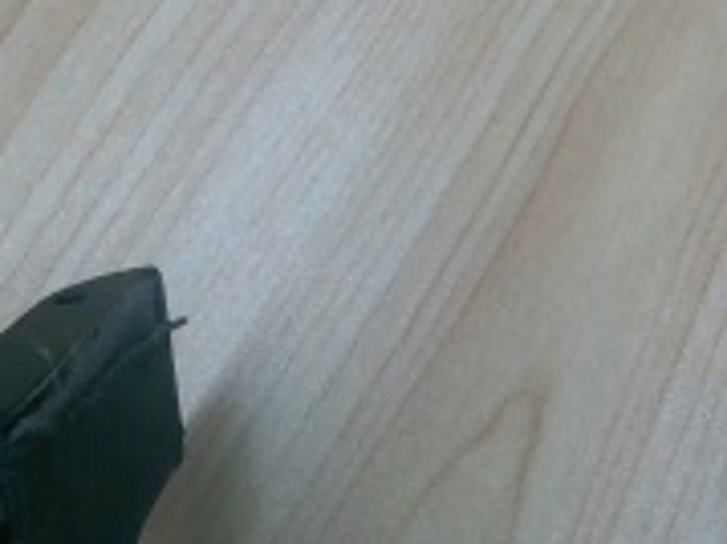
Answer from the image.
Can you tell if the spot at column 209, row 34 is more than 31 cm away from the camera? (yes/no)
No
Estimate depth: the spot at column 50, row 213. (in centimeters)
12.1
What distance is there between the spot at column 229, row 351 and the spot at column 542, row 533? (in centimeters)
4.3
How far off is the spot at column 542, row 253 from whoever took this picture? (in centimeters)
11.2
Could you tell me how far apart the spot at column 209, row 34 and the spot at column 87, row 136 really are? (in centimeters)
2.3
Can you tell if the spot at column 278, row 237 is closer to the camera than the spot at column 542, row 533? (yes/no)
No
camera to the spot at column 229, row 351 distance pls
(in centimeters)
11.0
